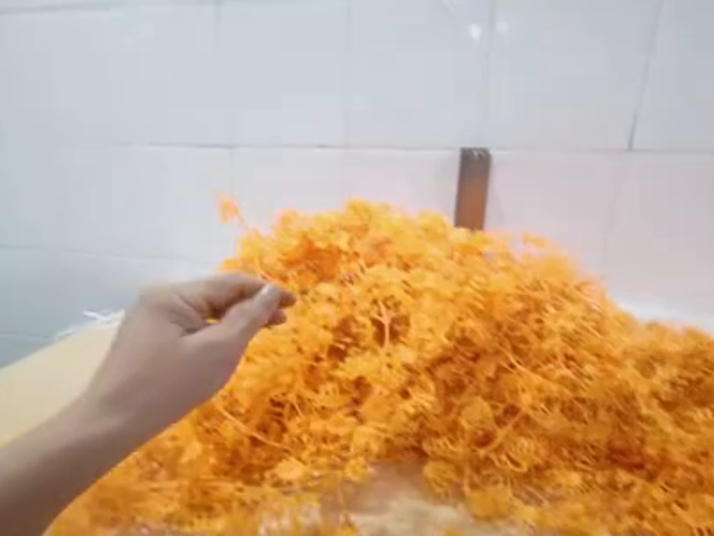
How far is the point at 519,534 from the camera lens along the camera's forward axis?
0.36 m

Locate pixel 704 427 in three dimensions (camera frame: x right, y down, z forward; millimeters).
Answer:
(280, 170, 438)

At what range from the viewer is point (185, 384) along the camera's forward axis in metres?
0.23

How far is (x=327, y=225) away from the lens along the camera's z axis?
492 mm

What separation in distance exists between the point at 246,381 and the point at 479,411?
0.18 m

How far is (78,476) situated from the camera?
20.5cm

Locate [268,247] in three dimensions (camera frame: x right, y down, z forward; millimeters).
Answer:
(-81, -24, 517)

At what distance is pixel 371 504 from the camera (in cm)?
39.1

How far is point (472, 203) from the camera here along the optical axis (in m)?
0.63

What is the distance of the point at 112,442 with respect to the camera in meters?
0.21

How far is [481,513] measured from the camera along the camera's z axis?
0.38 m

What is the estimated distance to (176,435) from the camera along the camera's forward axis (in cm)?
35.9

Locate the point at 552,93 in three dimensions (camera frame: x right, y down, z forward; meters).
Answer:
(0.201, -0.235, 0.591)
